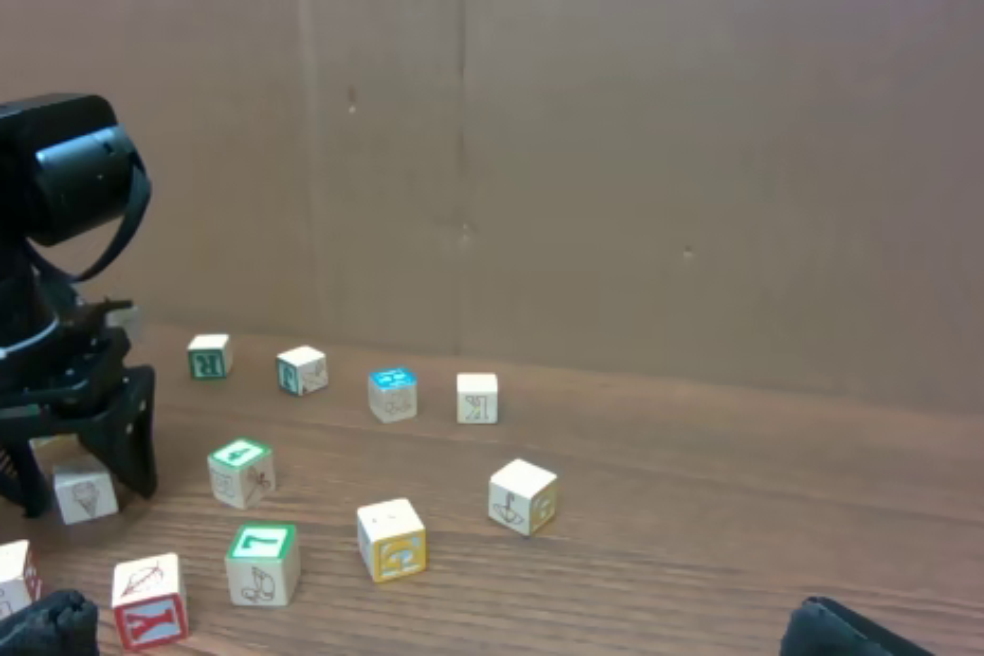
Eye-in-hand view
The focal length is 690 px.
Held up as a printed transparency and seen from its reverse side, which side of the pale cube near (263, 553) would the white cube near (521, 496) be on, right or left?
Left.
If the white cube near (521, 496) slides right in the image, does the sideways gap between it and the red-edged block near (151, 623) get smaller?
No.
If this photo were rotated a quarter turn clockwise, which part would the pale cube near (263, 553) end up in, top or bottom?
Top.
